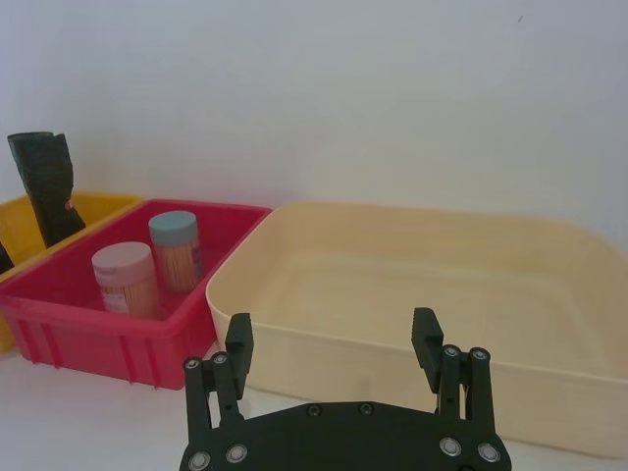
Operator: camera to pixel (499, 164) distance pls
Robot: 17.0 in
Operator: How much distance separates the camera from pixel (511, 389)?
Robot: 9.6 in
Operator: how far away is pixel (159, 440) from the camera in this shot
Robot: 10.8 in
